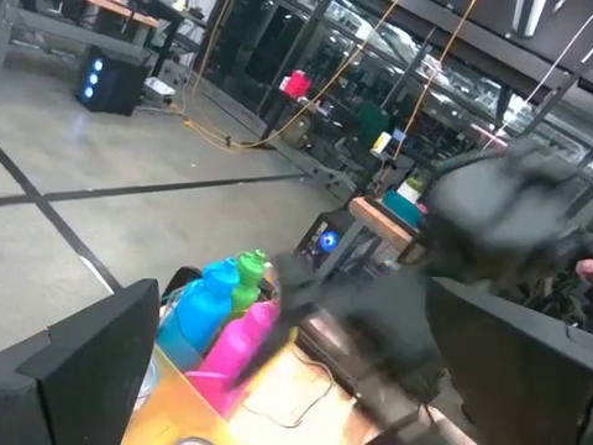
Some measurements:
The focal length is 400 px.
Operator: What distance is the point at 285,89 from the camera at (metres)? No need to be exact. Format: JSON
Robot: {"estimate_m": 4.92}
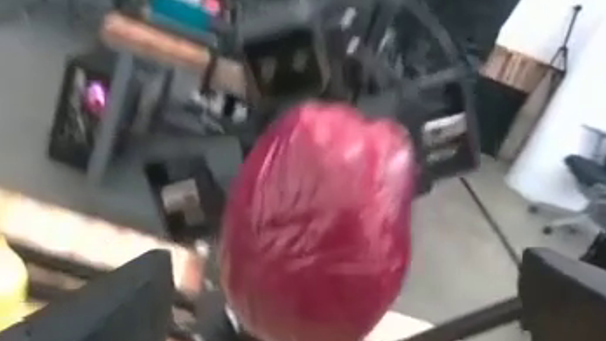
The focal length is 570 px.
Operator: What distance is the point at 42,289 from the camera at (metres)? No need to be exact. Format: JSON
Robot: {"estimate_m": 0.65}
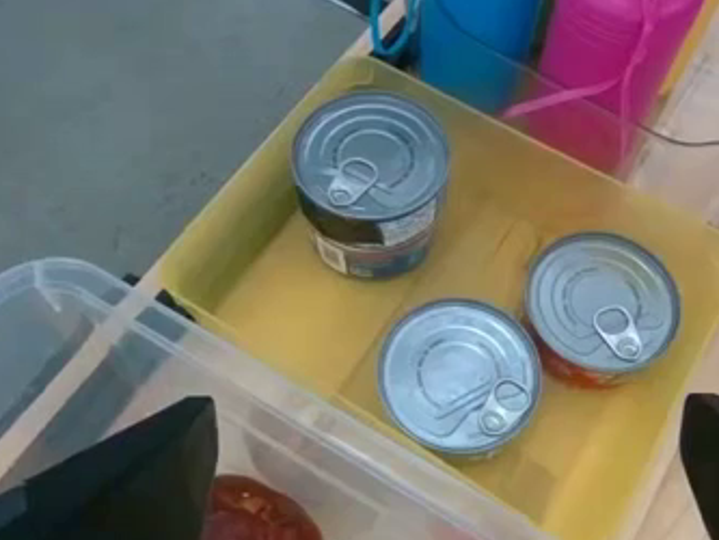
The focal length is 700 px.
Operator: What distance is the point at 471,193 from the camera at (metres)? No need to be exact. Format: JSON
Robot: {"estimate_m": 0.45}
